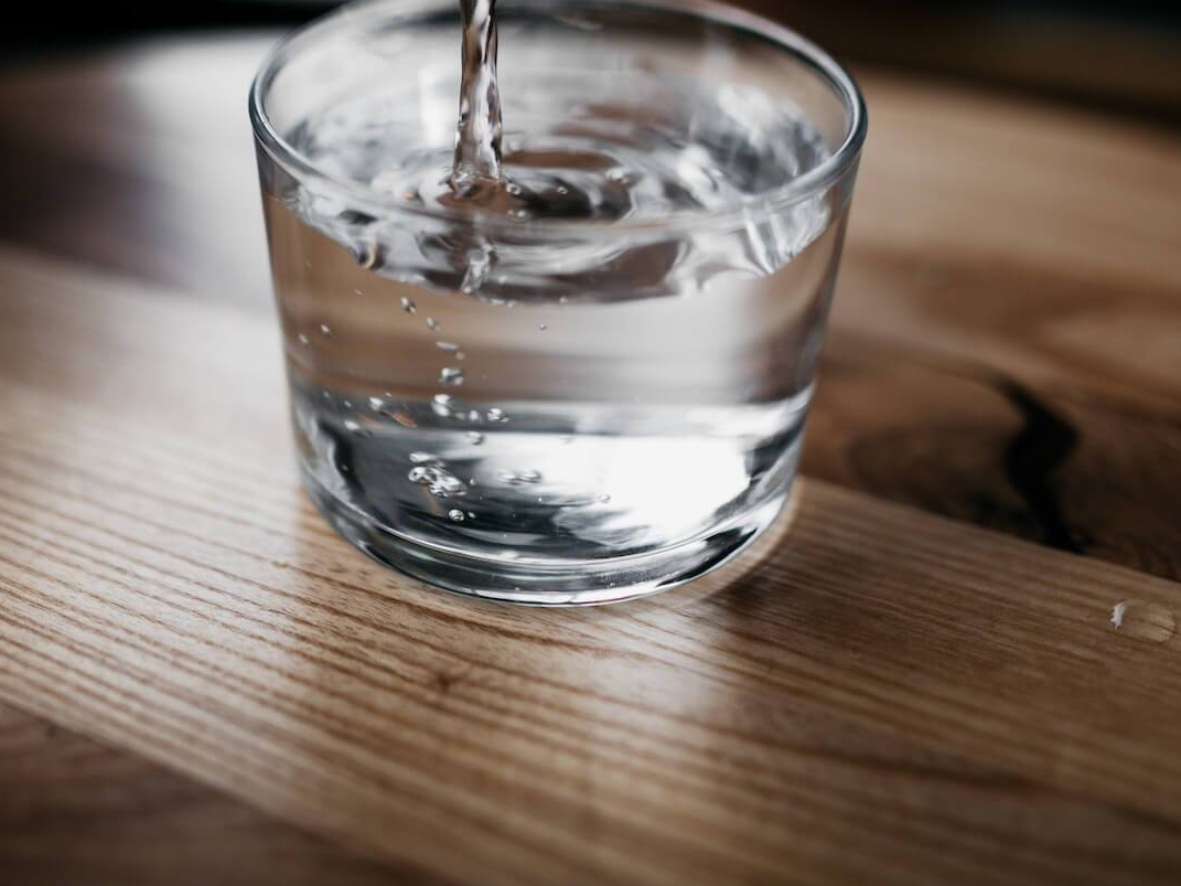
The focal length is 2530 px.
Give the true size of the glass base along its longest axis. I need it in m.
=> 0.056
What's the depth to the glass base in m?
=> 0.320
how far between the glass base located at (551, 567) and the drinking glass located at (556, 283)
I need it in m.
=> 0.042
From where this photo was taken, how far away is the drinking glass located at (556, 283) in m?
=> 0.300
